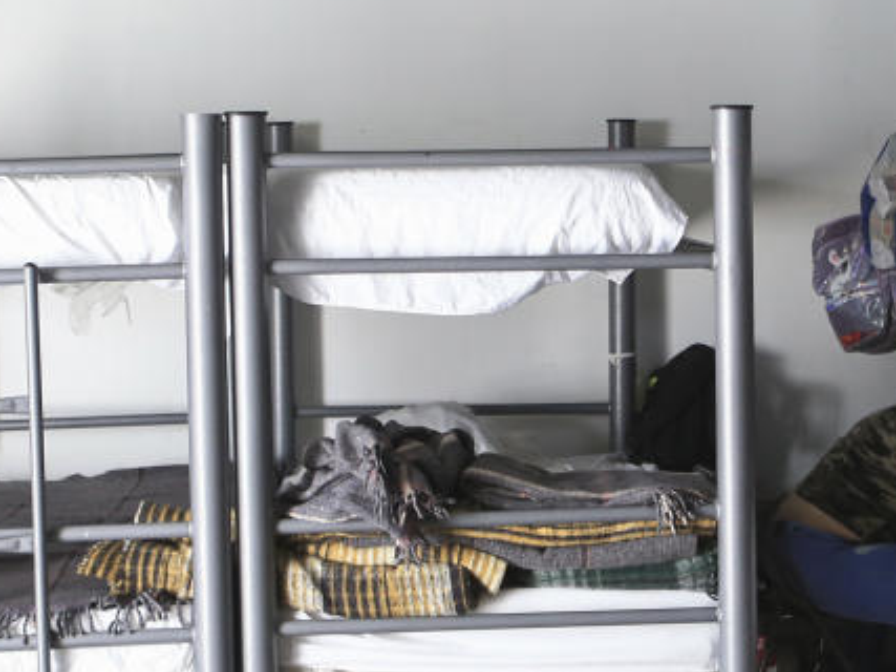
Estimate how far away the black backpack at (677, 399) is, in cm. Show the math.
Endpoints: (690, 344), (689, 471)
Real span ~ 35.5 cm
Apparent span = sqrt((690 - 689)**2 + (471 - 344)**2) = 127 px
Focal length ~ 1940 px
Depth = focal length * real span / apparent span = 1940 * 35.5 / 127 = 542.3 cm
